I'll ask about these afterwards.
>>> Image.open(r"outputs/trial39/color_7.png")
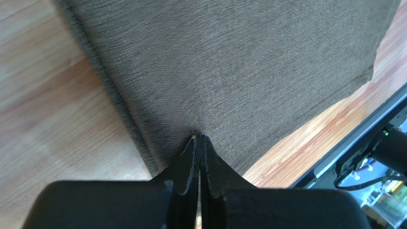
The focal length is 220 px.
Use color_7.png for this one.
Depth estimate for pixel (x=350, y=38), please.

Roughly 19.8 cm.

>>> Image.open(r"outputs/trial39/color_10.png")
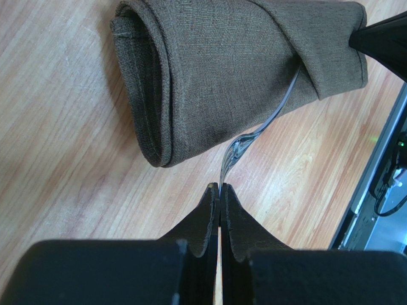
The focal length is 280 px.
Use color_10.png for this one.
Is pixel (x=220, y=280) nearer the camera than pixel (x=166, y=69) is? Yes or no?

Yes.

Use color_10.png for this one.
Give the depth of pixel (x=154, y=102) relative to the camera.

I'd estimate 14.6 cm.

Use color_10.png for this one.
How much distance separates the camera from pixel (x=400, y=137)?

It's 45.8 cm away.

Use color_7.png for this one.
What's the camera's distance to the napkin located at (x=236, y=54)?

13.7 cm or so.

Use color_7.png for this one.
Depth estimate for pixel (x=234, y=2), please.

It's about 11.8 cm away.

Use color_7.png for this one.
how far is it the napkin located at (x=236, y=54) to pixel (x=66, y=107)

The distance is about 9.6 cm.

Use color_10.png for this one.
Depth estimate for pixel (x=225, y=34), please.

The depth is 17.1 cm.

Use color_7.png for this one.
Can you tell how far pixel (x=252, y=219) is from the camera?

Close to 3.0 cm.

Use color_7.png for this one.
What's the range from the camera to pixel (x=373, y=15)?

Pixel (x=373, y=15) sits about 19.9 cm away.

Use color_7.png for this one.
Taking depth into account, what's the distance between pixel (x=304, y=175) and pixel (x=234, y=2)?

Straight line: 27.8 cm.

